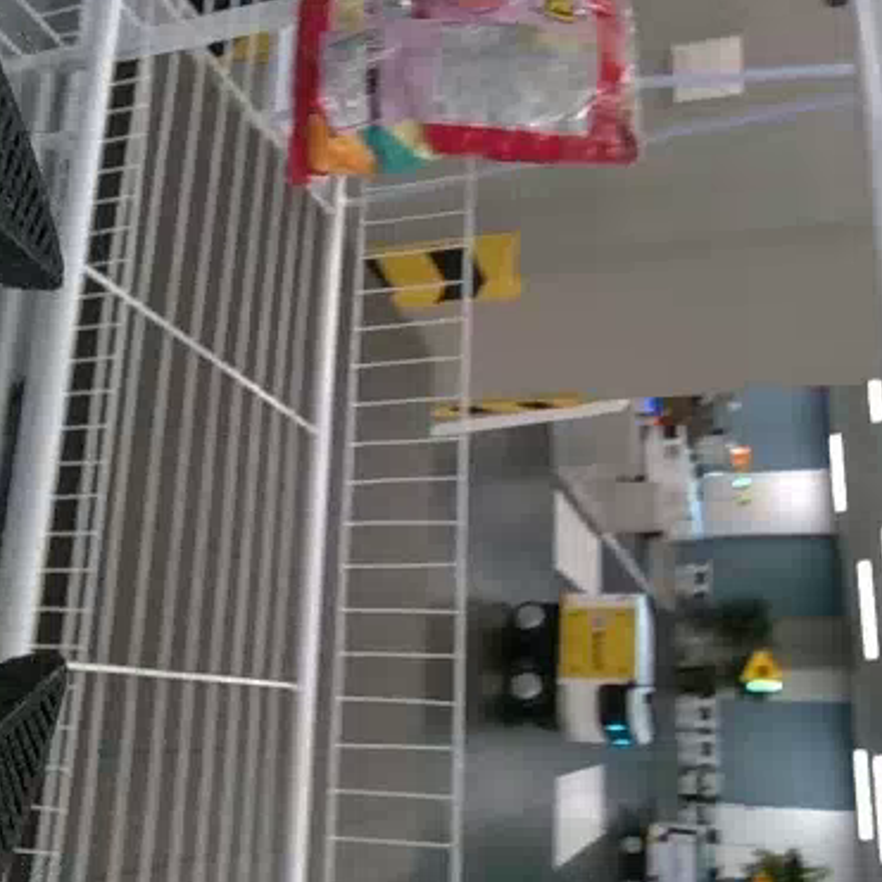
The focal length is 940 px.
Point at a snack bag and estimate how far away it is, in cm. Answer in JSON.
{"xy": [505, 63], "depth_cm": 56.9}
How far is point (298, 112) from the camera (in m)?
0.581
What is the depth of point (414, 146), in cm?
59.1
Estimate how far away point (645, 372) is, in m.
2.190
